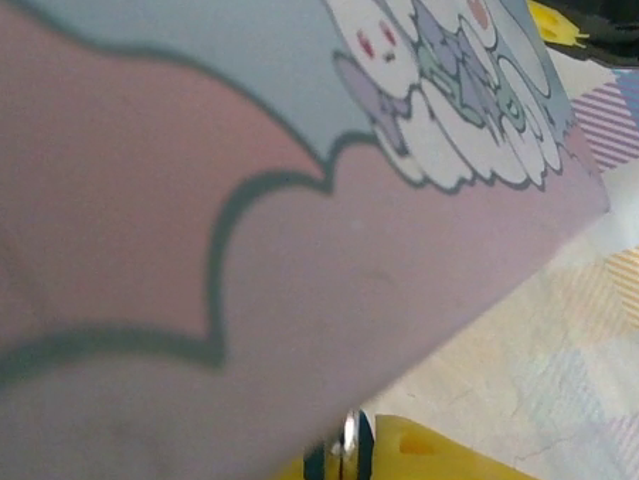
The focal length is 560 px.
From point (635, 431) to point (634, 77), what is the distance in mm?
373

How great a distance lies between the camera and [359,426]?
83 millimetres

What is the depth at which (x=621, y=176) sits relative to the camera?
0.59m

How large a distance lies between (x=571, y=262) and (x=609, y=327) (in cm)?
7.6

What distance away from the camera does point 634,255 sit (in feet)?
1.95

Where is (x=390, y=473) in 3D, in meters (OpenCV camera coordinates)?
(0.009, 0.030, 0.070)

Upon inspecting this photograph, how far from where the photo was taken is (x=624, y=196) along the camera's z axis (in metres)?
0.59

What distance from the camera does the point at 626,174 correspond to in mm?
589

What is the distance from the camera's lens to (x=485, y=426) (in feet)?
0.68

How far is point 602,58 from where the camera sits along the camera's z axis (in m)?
0.17

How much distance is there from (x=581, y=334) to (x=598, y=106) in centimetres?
33.4

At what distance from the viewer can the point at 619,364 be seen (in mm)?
432

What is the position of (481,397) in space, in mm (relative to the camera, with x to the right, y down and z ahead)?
(62, 60, 212)

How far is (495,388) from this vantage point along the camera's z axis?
226mm

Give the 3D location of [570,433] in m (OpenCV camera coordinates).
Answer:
(0.127, 0.099, 0.279)
